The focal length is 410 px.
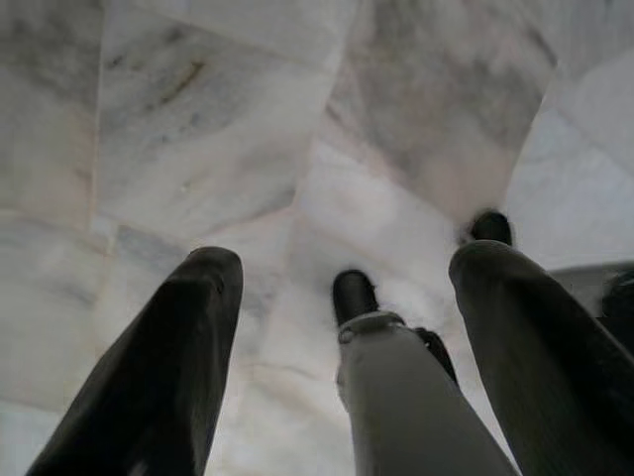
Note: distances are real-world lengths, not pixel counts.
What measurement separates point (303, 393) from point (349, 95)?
1.579ft

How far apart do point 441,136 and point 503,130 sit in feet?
0.32

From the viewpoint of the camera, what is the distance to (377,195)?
2.051ft

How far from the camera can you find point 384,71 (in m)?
0.60

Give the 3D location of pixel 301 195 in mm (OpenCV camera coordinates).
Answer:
(-31, -63, 622)

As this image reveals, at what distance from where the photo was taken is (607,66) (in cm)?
60.9

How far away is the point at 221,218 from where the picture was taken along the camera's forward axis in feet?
2.05

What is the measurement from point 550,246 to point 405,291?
244mm

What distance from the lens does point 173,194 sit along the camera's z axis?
24.32 inches

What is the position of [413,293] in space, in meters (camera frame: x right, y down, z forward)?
(0.148, 0.091, 0.646)

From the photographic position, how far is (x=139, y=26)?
0.58 meters

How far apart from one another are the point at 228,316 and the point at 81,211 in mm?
635

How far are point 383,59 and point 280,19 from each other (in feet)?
0.54

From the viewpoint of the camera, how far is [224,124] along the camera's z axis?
606 mm

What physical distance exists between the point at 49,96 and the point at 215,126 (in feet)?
0.81

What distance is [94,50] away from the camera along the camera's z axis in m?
0.58

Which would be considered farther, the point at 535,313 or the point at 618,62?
the point at 618,62

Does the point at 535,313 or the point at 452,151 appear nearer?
the point at 535,313

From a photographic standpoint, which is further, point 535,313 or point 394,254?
point 394,254

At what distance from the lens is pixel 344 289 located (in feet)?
2.02

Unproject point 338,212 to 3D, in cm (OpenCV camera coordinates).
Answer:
(2.6, -3.7, 62.7)
